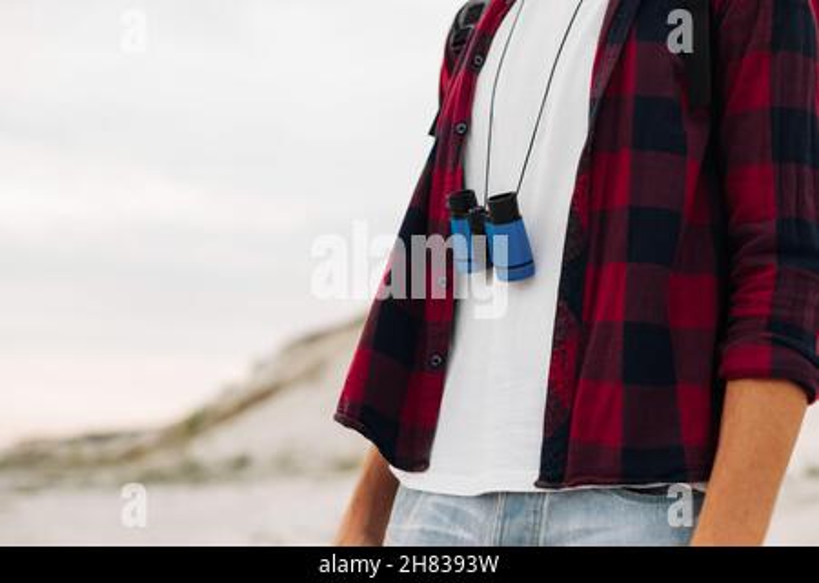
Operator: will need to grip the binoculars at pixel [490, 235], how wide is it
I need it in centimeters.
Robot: It measures about 9.8 centimeters.
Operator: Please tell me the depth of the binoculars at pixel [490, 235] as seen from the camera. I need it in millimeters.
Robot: Somewhere near 2088 millimeters.
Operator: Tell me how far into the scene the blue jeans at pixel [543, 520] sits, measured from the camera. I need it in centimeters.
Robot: The camera is 199.2 centimeters from the blue jeans at pixel [543, 520].
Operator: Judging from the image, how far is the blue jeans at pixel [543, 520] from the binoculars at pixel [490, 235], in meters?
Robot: Around 0.333 meters, point to point.
